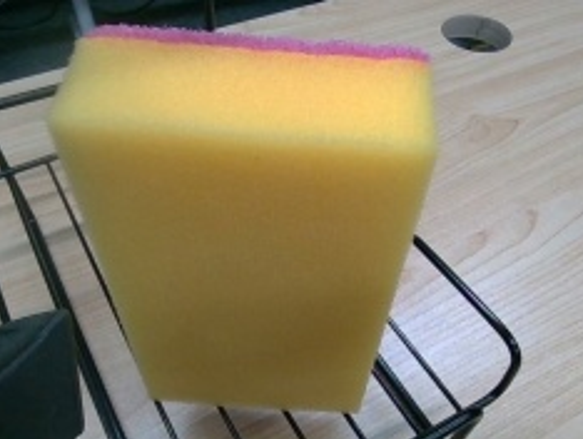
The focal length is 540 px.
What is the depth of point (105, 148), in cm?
9.6
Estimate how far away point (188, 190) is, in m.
0.10
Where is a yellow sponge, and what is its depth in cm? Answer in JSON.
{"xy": [247, 213], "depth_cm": 10.6}
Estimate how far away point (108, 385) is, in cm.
22.0
